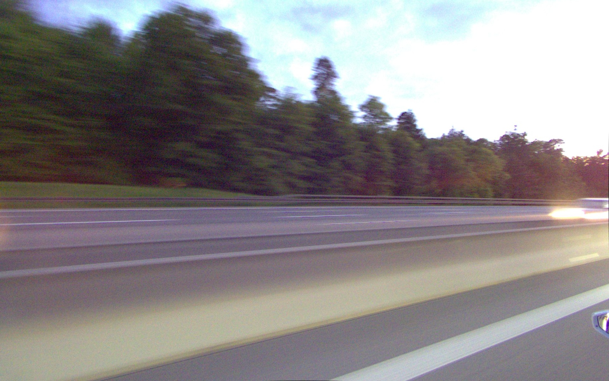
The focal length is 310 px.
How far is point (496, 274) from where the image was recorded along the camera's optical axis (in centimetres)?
529

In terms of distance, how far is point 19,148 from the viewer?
28.9 metres

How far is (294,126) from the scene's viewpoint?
40568mm

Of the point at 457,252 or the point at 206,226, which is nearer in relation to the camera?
the point at 457,252

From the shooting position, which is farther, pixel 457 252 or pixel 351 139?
pixel 351 139

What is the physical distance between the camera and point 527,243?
609 centimetres

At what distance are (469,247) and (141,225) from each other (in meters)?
11.8

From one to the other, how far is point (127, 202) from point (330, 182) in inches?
1064

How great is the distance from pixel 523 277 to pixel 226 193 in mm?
29289

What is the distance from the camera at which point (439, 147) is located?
2470 inches

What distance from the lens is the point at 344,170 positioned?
45.8 metres

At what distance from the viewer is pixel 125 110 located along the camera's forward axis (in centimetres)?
3157

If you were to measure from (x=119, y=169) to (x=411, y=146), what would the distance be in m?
44.6

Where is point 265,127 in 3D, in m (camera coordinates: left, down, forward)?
(5.44, -8.17, 40.55)

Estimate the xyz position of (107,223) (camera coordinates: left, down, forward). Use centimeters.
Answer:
(820, 120, 1283)

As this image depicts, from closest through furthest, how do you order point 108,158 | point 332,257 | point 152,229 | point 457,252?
point 332,257 → point 457,252 → point 152,229 → point 108,158

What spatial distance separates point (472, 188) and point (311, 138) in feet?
132

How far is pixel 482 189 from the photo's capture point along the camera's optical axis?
7127cm

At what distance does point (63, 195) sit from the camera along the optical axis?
78.1ft

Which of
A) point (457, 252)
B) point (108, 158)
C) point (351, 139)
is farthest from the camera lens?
point (351, 139)

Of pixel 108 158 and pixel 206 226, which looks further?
pixel 108 158

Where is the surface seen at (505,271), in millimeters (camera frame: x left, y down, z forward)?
(-3471, 1320, 5461)

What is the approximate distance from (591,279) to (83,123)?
36.9 meters
